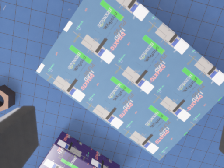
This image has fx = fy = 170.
[request] Euclidean distance, fingertips → the nut? Roughly is fine. Tell me briefly.
[reply] My estimate: 20 cm.
[request] Is the book less than 20 cm from where the fingers end?
[reply] yep
